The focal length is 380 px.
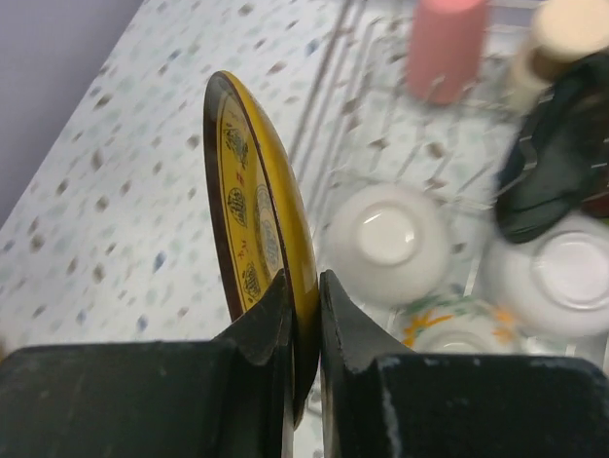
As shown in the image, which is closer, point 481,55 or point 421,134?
point 481,55

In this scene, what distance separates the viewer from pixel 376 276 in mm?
315

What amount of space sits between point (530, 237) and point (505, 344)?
0.086 metres

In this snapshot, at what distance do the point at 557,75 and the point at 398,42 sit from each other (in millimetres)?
203

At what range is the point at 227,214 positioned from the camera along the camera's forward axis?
0.731 feet

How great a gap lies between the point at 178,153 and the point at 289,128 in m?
0.149

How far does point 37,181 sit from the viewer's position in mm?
543

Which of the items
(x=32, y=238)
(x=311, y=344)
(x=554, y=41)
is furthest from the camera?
(x=32, y=238)

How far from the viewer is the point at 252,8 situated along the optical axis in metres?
0.528

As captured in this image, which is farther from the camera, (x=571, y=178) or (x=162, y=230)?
(x=162, y=230)

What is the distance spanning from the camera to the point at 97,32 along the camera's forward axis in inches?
22.78

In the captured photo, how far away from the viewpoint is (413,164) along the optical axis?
0.416 meters

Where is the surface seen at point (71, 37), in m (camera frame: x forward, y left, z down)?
(0.550, 0.333, -0.273)

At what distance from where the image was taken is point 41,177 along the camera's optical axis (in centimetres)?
54.3

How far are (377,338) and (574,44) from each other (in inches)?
12.99

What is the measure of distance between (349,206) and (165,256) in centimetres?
25.0

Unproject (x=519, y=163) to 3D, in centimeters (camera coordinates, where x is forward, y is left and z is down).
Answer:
(32.8, -18.8, -5.7)

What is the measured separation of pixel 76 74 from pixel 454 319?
2.018 ft

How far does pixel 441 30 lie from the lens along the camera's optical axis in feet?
1.044

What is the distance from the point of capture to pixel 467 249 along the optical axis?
38.0cm

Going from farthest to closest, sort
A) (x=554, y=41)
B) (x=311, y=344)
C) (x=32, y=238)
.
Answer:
1. (x=32, y=238)
2. (x=554, y=41)
3. (x=311, y=344)

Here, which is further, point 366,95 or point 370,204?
point 366,95

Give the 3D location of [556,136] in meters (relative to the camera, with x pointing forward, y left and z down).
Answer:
(0.310, -0.209, -0.076)
